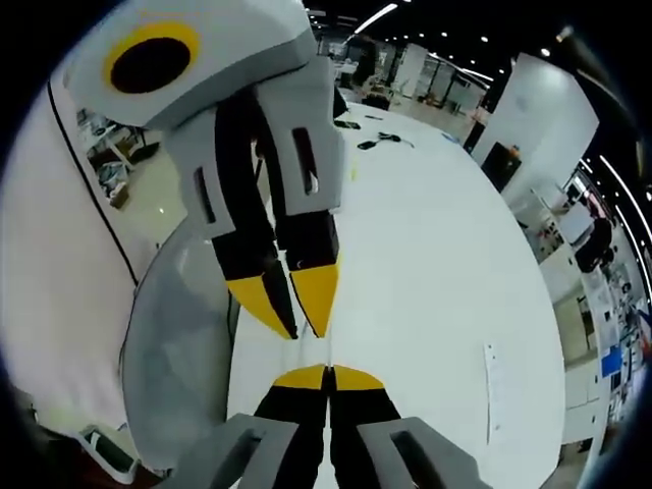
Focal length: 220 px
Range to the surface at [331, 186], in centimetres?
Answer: 7.6
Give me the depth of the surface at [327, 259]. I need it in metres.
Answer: 0.089
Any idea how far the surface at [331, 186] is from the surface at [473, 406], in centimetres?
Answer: 55.1
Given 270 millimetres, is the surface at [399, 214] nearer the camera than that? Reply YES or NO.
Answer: NO
